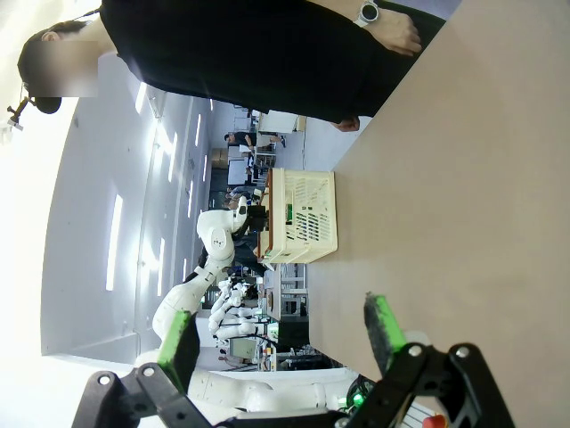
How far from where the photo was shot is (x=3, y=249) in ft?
4.782

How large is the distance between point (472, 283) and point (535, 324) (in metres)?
0.115

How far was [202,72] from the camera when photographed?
1.946ft

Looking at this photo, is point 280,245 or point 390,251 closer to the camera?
point 390,251

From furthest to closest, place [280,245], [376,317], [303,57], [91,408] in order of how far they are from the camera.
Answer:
[280,245] → [303,57] → [376,317] → [91,408]

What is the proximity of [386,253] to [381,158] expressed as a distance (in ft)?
0.638

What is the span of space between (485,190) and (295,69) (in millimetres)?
427

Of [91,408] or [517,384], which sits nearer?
[91,408]

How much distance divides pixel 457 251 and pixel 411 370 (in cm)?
35.4

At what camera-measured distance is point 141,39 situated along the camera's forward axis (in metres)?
0.522

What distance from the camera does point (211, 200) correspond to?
4.701 m

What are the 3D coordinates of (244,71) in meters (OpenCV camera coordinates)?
(-0.073, -0.300, 0.590)

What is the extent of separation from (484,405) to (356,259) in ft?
2.348

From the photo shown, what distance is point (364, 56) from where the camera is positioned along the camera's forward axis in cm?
56.9

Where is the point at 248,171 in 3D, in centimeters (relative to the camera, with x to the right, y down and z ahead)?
(-49.5, -77.3, 473.3)

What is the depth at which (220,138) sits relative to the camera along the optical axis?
476.5cm

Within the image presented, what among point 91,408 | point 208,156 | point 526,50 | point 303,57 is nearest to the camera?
point 91,408

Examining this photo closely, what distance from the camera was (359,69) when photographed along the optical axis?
0.587 meters

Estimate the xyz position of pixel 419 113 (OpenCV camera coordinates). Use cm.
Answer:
(22.8, -18.2, 48.1)

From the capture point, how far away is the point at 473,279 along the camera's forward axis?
0.345 meters

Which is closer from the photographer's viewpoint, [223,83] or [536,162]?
[536,162]

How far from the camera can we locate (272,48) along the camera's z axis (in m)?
0.552

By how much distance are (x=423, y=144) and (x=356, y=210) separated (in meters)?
0.328
